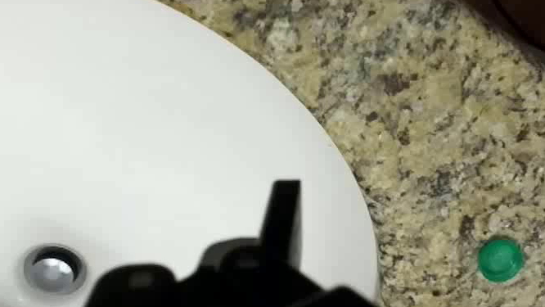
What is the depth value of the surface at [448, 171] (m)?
0.412 m
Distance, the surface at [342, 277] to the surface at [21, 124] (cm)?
23.4 cm
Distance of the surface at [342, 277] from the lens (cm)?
43.9 cm
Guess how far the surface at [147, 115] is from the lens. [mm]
384 mm
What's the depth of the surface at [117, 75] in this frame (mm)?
373 mm
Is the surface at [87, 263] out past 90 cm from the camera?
No
